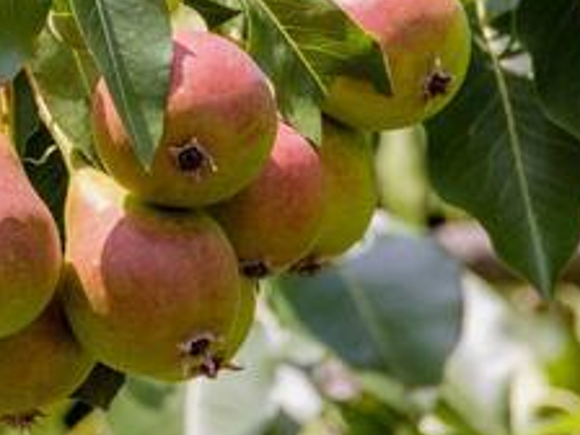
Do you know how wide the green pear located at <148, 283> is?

0.06 meters.

